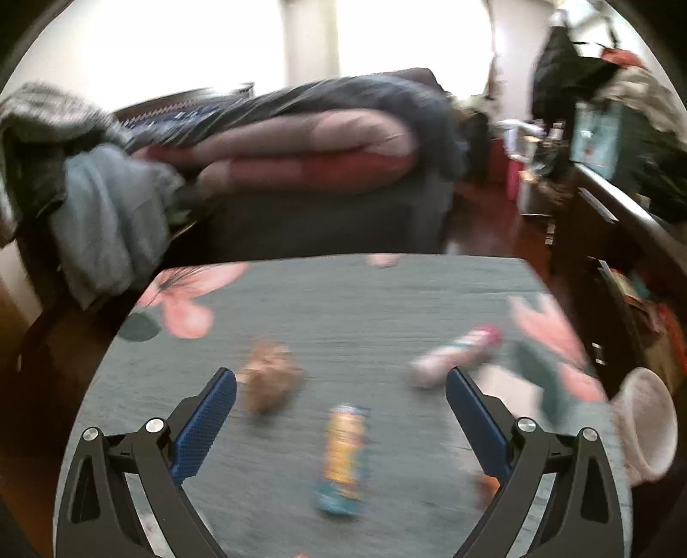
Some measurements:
How far does the surface at (381, 289) lie from the point of view of this shot? Use mm. No need to be exact.
279 mm
Quick check: how far is the surface at (439, 418) from the floral cloth seen at (344, 301)? Use mm. No need to be exact.
148 mm
is the yellow tube seen at (344, 455) nearer to camera compared to the floral cloth seen at (344, 301)
yes
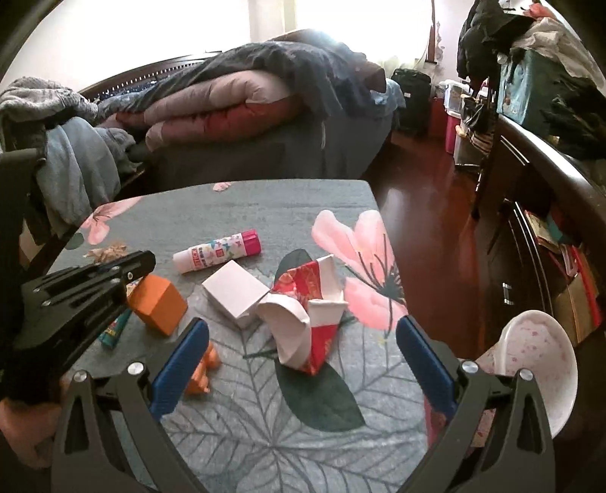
How far does the small orange scrap seen at (203, 371) lie from the point of view of this shot? Use mm. No need to be exact.
136 mm
Quick check: how far is the glue stick seen at (216, 251) from the small orange scrap seen at (203, 371)? Use mm. No need to be exact.
109 mm
is the glue stick seen at (216, 251) nearer to camera compared to the surface at (315, 396)
no
